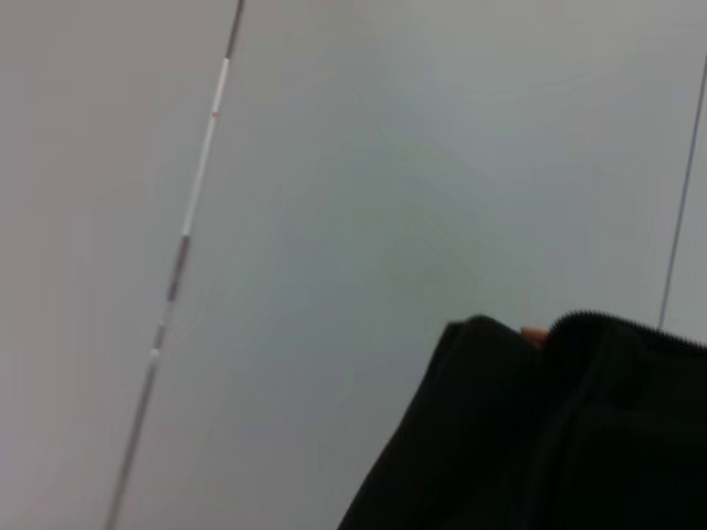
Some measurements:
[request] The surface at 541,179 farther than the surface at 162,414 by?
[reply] Around 9.3 cm
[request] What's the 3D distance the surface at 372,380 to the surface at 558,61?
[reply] Around 26.7 cm
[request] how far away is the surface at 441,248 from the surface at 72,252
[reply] Around 23.3 cm
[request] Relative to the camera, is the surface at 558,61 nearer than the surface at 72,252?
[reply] No
